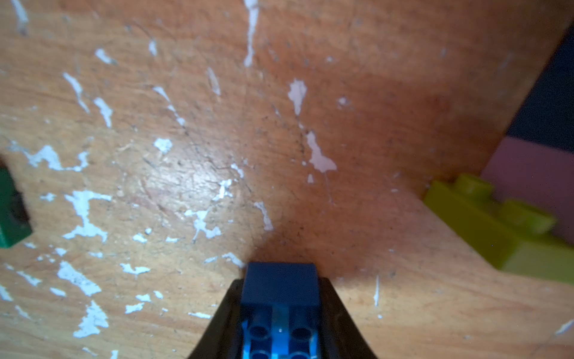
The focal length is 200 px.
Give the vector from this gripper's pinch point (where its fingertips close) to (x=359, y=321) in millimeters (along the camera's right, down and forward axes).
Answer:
(43, 24, 15)

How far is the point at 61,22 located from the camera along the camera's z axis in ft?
0.200

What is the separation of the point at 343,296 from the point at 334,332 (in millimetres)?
44

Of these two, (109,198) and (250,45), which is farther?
(109,198)

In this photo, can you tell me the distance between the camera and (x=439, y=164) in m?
0.074

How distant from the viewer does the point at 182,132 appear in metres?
0.073

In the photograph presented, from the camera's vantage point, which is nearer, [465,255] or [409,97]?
[409,97]

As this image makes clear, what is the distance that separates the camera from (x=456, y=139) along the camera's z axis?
0.232 feet

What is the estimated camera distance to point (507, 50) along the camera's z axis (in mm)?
60

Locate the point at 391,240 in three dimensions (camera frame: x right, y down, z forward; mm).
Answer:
(49, 27, 88)

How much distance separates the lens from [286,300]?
7.7 centimetres

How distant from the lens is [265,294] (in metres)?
0.079

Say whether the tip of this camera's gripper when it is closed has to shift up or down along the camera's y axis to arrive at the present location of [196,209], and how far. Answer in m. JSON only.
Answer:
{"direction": "up", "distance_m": 0.037}

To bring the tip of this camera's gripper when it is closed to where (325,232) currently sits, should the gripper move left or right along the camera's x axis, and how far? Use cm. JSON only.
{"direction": "right", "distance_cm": 1.9}

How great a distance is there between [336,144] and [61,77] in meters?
0.096

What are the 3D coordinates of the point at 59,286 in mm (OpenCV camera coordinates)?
(-118, 56, 107)

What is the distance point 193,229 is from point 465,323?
0.487ft

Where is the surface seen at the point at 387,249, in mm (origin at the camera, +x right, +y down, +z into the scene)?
(48, 31, 90)

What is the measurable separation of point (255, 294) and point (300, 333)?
2.2cm

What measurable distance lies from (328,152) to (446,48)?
0.045 metres

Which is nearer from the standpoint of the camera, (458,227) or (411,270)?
(458,227)

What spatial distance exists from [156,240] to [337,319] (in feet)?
0.270

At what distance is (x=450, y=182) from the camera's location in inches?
3.03

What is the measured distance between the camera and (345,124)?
7.0cm

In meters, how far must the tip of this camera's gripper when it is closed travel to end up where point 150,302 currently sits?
0.074
